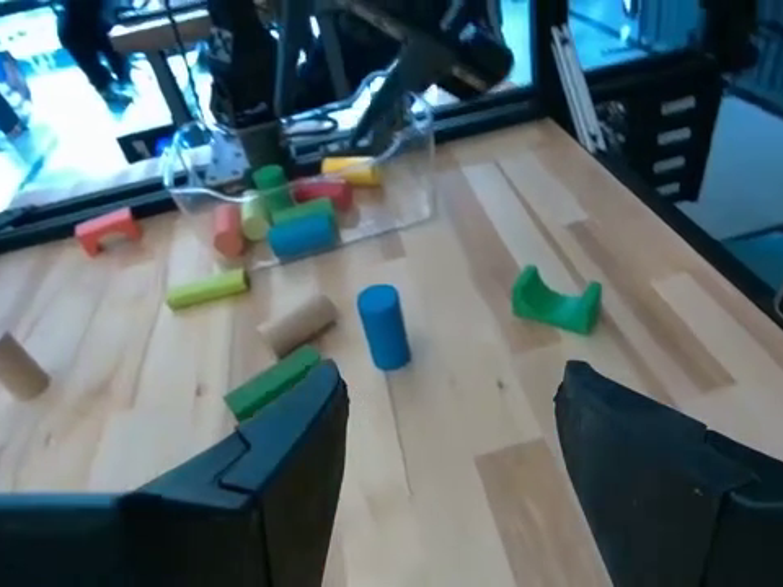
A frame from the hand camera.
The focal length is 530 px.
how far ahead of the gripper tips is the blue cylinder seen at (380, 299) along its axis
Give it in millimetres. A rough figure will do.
Approximately 246 mm
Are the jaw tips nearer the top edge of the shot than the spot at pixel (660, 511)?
Yes
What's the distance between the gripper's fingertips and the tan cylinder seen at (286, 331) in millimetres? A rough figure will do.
Approximately 322 mm
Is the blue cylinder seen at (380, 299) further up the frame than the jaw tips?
Yes
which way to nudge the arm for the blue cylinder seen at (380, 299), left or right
Left
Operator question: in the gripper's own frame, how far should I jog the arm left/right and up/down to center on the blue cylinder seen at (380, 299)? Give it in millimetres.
Left: 25 mm and down: 69 mm
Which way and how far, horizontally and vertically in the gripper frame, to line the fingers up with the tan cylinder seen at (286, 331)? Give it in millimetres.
Left: 102 mm and down: 111 mm
